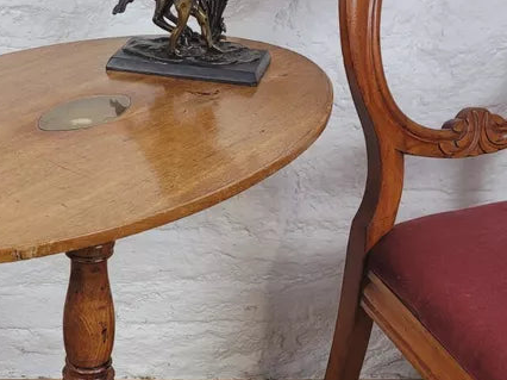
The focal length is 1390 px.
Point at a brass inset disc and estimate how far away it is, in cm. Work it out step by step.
Location: (83, 113)
Endpoints: (38, 124), (131, 101)
Size in pixels = sqrt((131 - 38)^2 + (124 - 101)^2) = 96 px
Actual size: about 10.4 cm
Distance from the camera = focal length * actual size / size in pixels = 1390 * 10.4 / 96 = 150.6 cm
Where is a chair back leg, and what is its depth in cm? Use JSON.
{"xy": [339, 362], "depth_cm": 184.3}
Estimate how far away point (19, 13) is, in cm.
188.1
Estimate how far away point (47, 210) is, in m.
1.310
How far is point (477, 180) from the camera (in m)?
2.012
